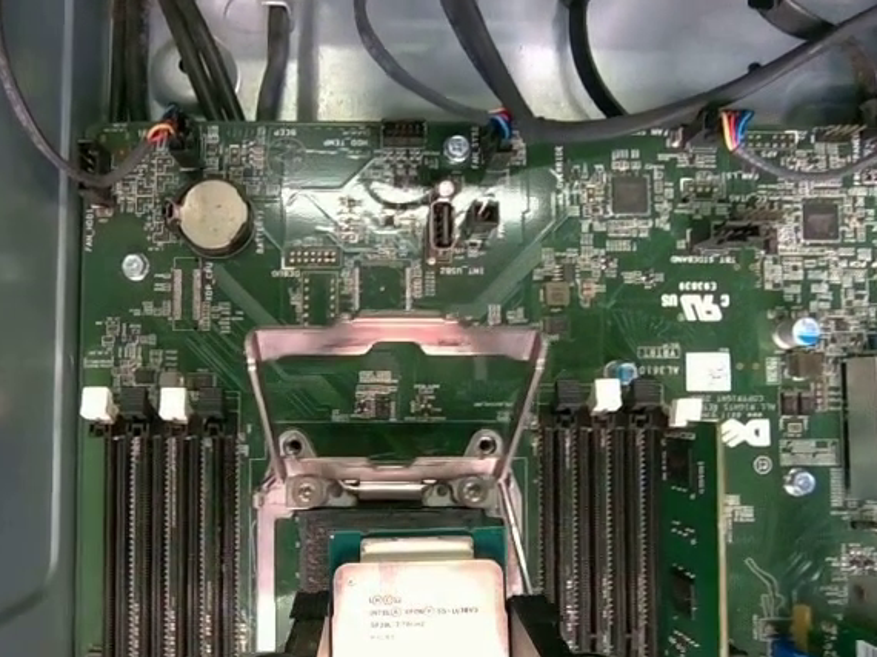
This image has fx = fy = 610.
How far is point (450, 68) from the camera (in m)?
0.196
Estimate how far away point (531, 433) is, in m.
0.176
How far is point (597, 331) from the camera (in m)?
0.179
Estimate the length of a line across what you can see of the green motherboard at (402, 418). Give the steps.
True size ≈ 21.0 cm
Endpoints: (116, 408), (854, 436)
Size in the image = sqrt((854 - 116)^2 + (436 - 408)^2) = 739 px
